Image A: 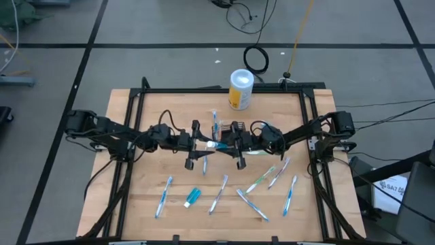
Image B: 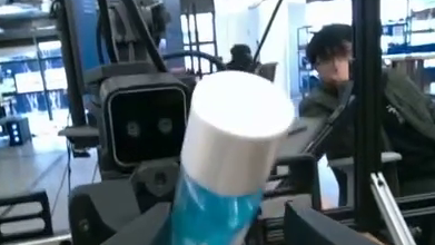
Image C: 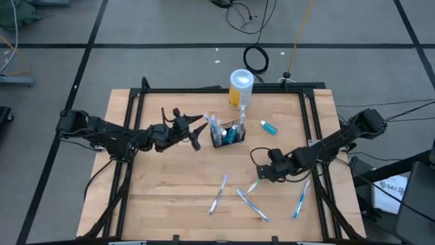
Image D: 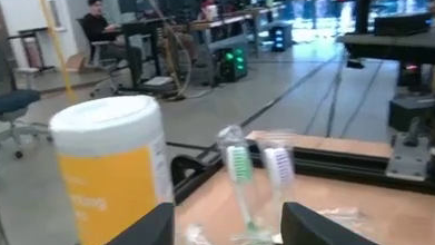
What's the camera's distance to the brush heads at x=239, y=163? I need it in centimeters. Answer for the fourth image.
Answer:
The brush heads at x=239, y=163 sits about 28.6 centimetres away.
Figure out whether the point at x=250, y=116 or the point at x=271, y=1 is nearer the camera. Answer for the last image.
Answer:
The point at x=250, y=116 is in front.
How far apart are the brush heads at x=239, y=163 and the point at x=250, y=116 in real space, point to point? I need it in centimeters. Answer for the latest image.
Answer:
They're about 326.5 centimetres apart.
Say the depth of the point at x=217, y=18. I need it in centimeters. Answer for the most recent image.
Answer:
The depth is 486.7 centimetres.
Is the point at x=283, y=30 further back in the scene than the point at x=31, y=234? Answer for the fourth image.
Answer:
yep
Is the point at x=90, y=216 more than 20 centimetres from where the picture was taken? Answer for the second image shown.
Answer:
nope
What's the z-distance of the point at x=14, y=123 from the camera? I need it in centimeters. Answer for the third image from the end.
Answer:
I'd estimate 496.2 centimetres.
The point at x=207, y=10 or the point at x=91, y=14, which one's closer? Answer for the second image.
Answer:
That's the point at x=91, y=14.
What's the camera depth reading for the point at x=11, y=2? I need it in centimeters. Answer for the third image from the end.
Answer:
The point at x=11, y=2 sits about 484.3 centimetres away.
